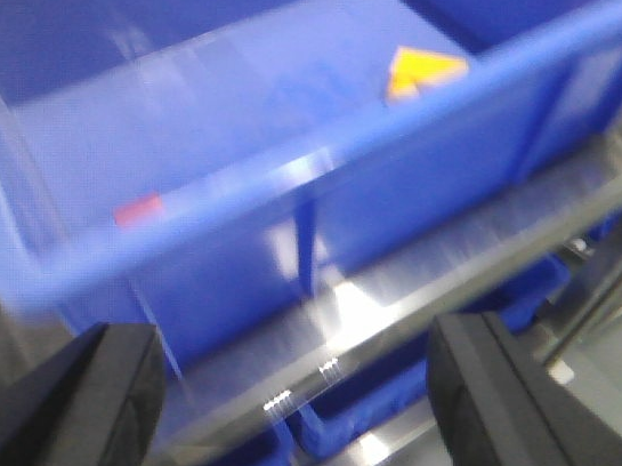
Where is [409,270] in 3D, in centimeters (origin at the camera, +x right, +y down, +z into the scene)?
(6.7, 2.5, 39.1)

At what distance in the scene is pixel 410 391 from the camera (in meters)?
0.82

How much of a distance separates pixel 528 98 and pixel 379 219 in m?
0.12

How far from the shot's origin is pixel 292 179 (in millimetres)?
251

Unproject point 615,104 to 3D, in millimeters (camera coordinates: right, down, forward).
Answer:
(234, -99, 441)

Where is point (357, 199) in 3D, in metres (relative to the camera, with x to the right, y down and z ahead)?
(0.027, -0.019, 0.324)

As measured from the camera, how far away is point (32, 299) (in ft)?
0.70

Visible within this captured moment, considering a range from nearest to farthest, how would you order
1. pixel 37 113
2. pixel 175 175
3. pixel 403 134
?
pixel 403 134
pixel 175 175
pixel 37 113

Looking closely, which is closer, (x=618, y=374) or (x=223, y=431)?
(x=223, y=431)

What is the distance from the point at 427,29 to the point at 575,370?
3.228 feet

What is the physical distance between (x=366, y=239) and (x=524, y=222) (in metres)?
0.13

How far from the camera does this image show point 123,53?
524 mm

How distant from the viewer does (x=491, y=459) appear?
81 millimetres

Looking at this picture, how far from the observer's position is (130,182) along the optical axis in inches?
17.94

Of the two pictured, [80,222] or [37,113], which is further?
[37,113]

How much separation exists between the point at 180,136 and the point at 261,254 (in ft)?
0.71

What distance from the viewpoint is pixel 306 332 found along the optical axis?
36.5 centimetres

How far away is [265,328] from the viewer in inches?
14.47

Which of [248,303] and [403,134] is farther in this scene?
[248,303]

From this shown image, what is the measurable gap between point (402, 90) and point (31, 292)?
1.144 feet

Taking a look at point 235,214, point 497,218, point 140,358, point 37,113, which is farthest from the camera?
point 37,113

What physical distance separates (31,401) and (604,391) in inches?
54.06

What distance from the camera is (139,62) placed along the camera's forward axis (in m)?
0.54
